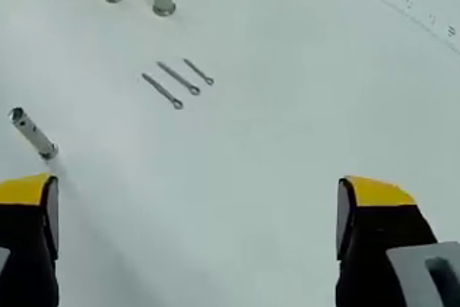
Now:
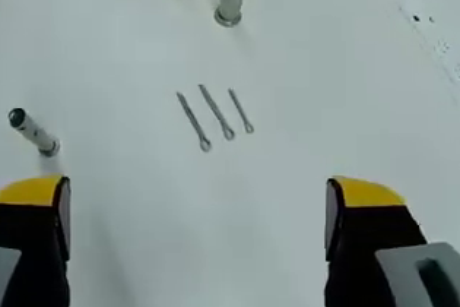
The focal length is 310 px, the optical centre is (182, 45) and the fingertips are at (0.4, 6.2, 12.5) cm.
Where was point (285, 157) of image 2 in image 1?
[248, 95]
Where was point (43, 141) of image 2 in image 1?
[42, 142]
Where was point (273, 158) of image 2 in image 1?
[240, 104]
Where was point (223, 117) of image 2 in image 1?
[185, 80]
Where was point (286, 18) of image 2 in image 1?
out of view
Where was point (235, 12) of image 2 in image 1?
[169, 2]
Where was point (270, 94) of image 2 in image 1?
[218, 53]
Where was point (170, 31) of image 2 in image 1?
[120, 32]
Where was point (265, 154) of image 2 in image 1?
[231, 101]
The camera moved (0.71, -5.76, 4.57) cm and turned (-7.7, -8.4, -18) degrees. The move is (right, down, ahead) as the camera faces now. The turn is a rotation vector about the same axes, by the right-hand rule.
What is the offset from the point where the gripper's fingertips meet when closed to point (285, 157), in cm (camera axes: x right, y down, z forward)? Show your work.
Same point in image 1: (248, 95)
Lens distortion: too large to triangulate
Depth: about 22.3 cm
Right of the camera: about 8.1 cm
Down from the camera: about 8.7 cm
Offset = (right, down, depth) - fingertips = (8.1, 8.7, 22.3) - (0.4, 6.2, 12.5) = (7.7, 2.5, 9.8) cm
Is that point where the fingertips would close? no
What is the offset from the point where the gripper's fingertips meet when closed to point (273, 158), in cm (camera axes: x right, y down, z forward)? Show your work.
Same point in image 1: (240, 104)
Lens distortion: too large to triangulate
Depth: about 22.2 cm
Right of the camera: about 7.1 cm
Down from the camera: about 8.8 cm
Offset = (right, down, depth) - fingertips = (7.1, 8.8, 22.2) - (0.4, 6.2, 12.5) = (6.7, 2.6, 9.7) cm
Is that point where the fingertips would close? no
